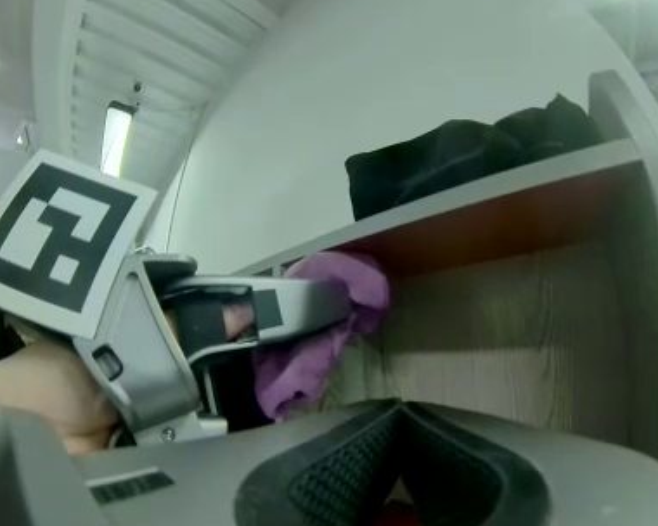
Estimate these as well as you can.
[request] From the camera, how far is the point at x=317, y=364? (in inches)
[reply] 6 inches
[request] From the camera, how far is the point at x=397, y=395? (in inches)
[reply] 10 inches
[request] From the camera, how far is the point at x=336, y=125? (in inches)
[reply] 18 inches
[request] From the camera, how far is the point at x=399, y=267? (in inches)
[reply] 9 inches
